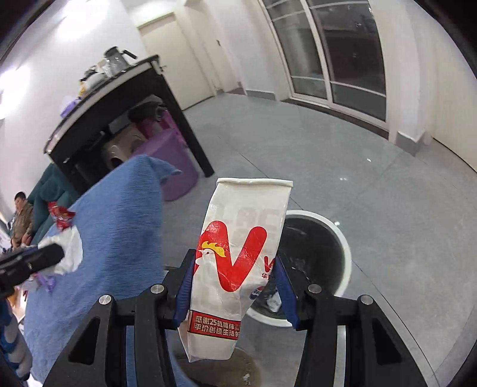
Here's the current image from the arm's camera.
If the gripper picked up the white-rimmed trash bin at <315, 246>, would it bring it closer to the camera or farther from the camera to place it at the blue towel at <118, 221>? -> Closer
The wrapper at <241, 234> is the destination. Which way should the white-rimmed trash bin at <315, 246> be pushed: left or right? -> Left
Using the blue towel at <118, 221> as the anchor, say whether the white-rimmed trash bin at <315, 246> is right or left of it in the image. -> Right
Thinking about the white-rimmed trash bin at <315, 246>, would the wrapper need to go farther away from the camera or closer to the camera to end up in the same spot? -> Farther
